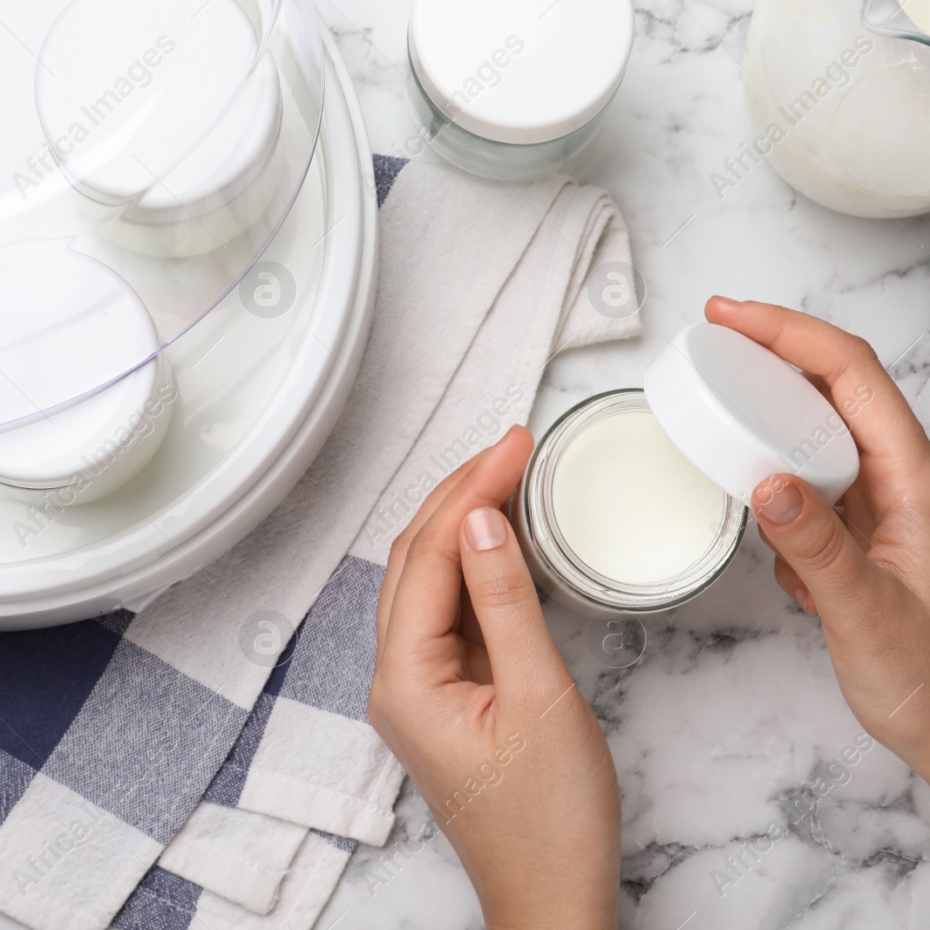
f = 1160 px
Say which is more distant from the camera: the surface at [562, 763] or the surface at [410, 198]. the surface at [410, 198]
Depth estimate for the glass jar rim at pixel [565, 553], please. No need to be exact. about 35 centimeters
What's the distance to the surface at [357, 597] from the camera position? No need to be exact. about 40 centimeters
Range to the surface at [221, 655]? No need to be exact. about 40 centimeters
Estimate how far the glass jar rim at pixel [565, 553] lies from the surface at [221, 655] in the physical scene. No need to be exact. about 13 centimeters
